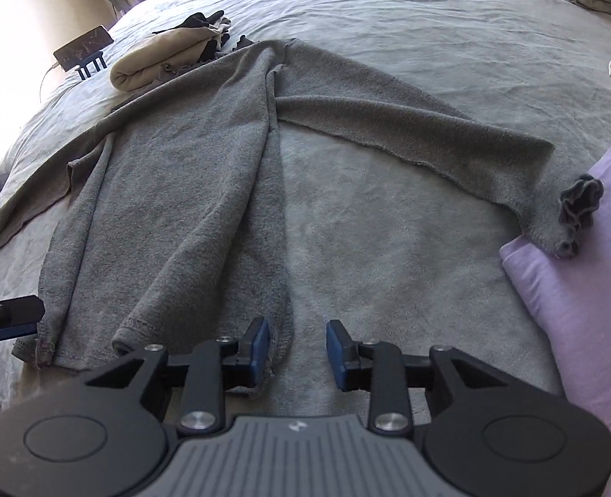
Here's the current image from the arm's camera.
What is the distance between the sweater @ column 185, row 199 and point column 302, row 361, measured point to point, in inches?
6.3 inches

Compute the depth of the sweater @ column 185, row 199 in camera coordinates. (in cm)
24.8 centimetres

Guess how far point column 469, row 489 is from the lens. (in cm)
3.7 centimetres

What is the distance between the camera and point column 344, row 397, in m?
0.146 metres

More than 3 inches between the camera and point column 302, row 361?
yes

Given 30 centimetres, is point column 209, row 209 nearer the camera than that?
yes

